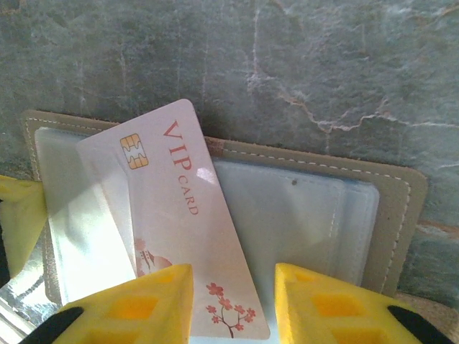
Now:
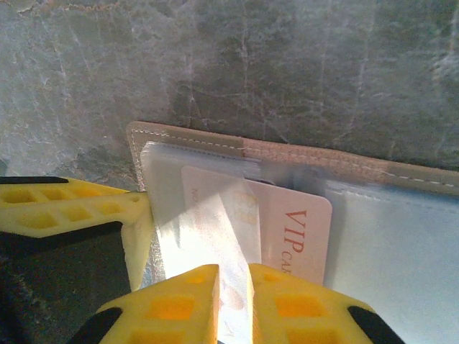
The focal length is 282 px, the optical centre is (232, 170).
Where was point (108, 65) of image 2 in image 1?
[9, 64]
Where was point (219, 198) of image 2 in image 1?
[101, 187]
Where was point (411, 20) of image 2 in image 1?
[230, 47]
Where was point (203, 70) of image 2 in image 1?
[91, 74]
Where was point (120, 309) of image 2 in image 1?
on the gripper
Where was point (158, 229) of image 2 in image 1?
[48, 222]
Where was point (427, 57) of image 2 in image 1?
[242, 74]
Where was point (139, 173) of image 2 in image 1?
[37, 169]
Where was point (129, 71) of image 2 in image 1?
[29, 71]
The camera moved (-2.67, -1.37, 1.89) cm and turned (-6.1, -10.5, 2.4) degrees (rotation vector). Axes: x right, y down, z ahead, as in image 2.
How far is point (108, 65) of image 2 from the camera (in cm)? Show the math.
In image 1: (9, 64)
Lens distortion: small
Without the rotation = (9, 64) rotated by (6.1, 10.5, -2.4) degrees = (72, 51)
Shift in x = 72 - 108 = -36 px
Pixels from centre = 72 - 232 = -160 px
Depth = (focal length × move right - pixels from centre × move ahead) / shift = (282 × (-2.67) - (-160) × 1.89) / (-36) = (-752.94 - (-302.4)) / (-36) = -450.54 / (-36) = 12.5 cm
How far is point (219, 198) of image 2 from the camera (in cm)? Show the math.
In image 1: (101, 187)
Lens distortion: small
Without the rotation = (101, 187) rotated by (6.1, 10.5, -2.4) degrees = (160, 161)
Shift in x = 160 - 219 = -59 px
Pixels from centre = 160 - 232 = -72 px
Depth = (focal length × move right - pixels from centre × move ahead) / shift = (282 × (-2.67) - (-72) × 1.89) / (-59) = (-752.94 - (-136.08)) / (-59) = -616.86 / (-59) = 10.5 cm
